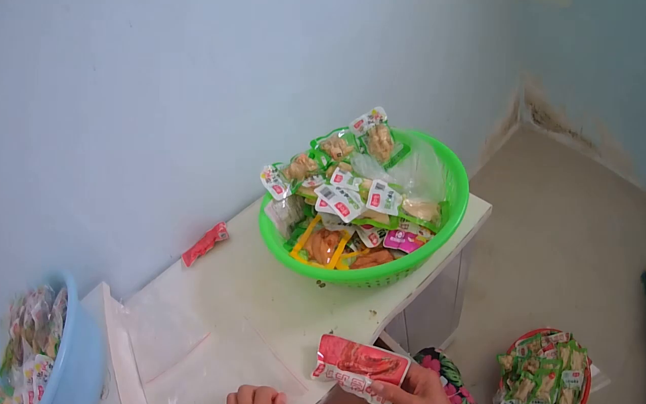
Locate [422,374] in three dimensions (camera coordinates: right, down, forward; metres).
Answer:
(0.131, 0.211, 0.335)

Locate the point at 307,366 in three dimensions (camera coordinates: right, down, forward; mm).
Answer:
(-19, 243, 419)

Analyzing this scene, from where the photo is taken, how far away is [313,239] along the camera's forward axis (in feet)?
1.663

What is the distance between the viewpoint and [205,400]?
401mm

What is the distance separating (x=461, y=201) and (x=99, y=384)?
0.651 m

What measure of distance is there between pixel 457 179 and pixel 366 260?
0.639 ft

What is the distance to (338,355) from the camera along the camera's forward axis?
40.6 centimetres

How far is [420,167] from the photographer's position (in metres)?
0.526

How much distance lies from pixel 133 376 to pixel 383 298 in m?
0.495

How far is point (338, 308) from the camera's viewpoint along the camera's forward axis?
489 mm

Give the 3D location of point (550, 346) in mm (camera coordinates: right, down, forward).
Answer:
(738, 419, 712)

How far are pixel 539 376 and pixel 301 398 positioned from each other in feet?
2.556

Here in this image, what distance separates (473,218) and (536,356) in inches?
23.94

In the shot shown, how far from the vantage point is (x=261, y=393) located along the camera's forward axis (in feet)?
1.174

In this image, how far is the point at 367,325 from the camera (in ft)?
1.465

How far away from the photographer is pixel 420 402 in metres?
0.311

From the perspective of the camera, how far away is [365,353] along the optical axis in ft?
1.280
